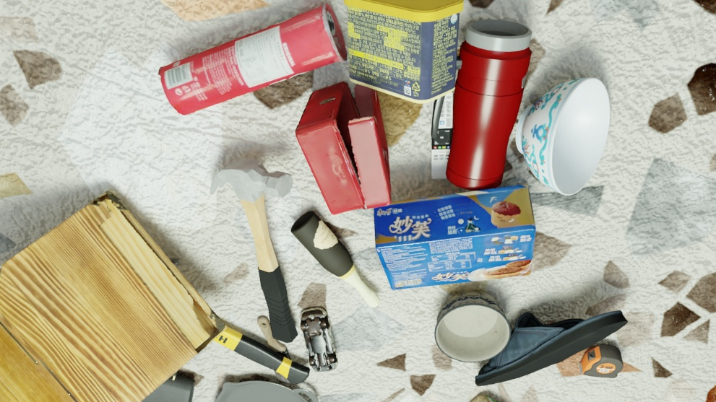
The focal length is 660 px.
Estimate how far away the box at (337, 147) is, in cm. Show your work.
Edge pixels: (341, 82), (341, 213)
Real size across the view ≈ 16.7 cm
Size in pixels = 213 − 82 = 131 px
Distance = focal length × real size / size in pixels = 660 × 16.7 / 131 = 84.1 cm
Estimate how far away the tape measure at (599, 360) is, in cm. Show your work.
Edge pixels: (580, 363), (623, 363)
Real size across the view ≈ 6.9 cm
Size in pixels = 623 − 580 = 43 px
Distance = focal length × real size / size in pixels = 660 × 6.9 / 43 = 105.9 cm
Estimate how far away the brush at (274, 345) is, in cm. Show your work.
Edge pixels: (263, 315), (287, 377)
Real size across the view ≈ 11.4 cm
Size in pixels = √((287 − 263)² + (377 − 315)²) = 66 px
Distance = focal length × real size / size in pixels = 660 × 11.4 / 66 = 114.0 cm
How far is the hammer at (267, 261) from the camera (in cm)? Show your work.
Edge pixels: (270, 173), (274, 339)
Real size across the view ≈ 25.1 cm
Size in pixels = √((274 − 270)² + (339 − 173)²) = 166 px
Distance = focal length × real size / size in pixels = 660 × 25.1 / 166 = 99.8 cm
